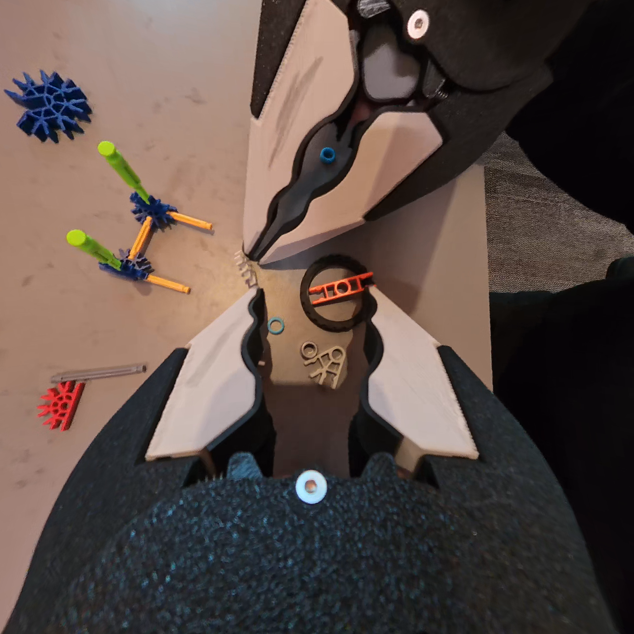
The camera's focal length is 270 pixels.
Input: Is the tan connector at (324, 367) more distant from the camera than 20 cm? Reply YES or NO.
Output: NO
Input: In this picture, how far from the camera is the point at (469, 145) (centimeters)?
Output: Estimated at 10 cm.
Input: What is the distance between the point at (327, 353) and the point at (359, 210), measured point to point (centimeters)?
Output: Roughly 8 cm.
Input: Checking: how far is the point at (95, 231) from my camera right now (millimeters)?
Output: 144 mm.
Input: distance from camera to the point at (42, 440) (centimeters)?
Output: The point at (42, 440) sits about 13 cm away.
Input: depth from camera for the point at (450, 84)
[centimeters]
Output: It's about 10 cm away.
